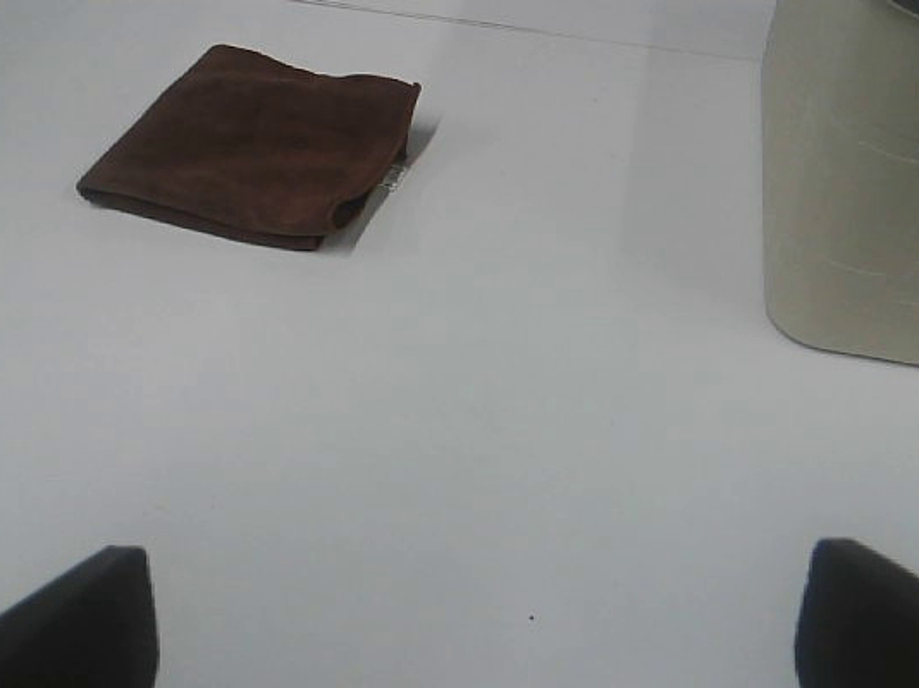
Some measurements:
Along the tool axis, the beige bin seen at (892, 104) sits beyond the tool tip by 27.1 cm.
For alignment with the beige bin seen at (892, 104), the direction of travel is right.
